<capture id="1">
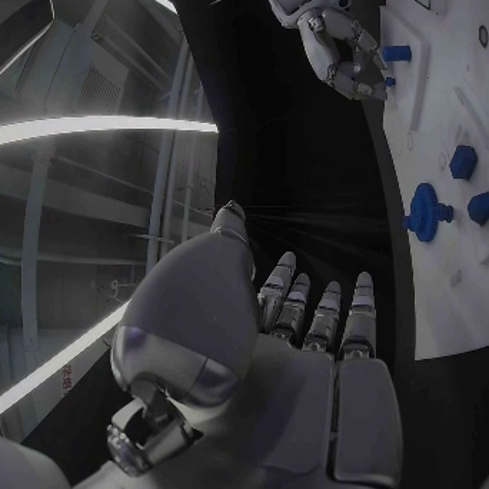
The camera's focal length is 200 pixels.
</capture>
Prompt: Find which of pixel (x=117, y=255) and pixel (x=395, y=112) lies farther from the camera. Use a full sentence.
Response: Comparing how far pixel (x=117, y=255) and pixel (x=395, y=112) are from the camera, the farther is pixel (x=117, y=255).

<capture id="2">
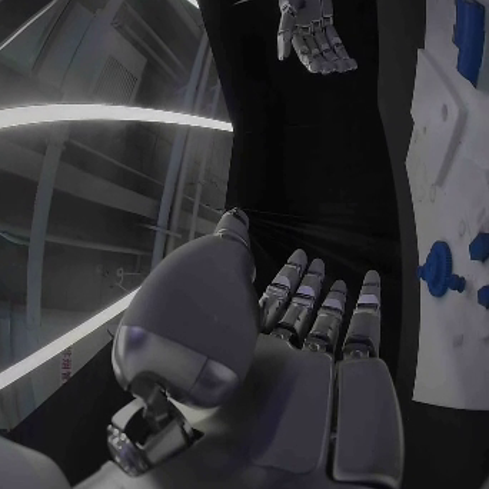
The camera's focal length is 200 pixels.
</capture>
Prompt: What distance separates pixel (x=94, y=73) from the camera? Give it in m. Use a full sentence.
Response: From where the picture was taken, pixel (x=94, y=73) is about 1.52 m away.

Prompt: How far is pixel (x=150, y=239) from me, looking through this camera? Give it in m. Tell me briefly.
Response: Pixel (x=150, y=239) sits 2.44 m from the camera.

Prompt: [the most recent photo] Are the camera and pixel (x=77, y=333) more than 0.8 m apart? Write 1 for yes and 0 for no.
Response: 1

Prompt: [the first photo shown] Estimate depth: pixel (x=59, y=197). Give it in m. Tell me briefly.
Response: Pixel (x=59, y=197) appears at a camera distance of 1.36 m.

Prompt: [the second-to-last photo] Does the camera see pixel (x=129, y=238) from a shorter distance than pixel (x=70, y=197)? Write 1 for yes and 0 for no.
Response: 0

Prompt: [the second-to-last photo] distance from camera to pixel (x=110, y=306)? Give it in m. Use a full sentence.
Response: The distance from the camera to pixel (x=110, y=306) comes out to 2.20 m.

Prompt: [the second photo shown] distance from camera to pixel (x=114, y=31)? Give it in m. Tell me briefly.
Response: From the lens, pixel (x=114, y=31) is about 1.55 m away.

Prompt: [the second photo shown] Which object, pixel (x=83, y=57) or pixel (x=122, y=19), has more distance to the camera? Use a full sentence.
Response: Depth comparison of pixel (x=83, y=57) and pixel (x=122, y=19): the farther is pixel (x=122, y=19).

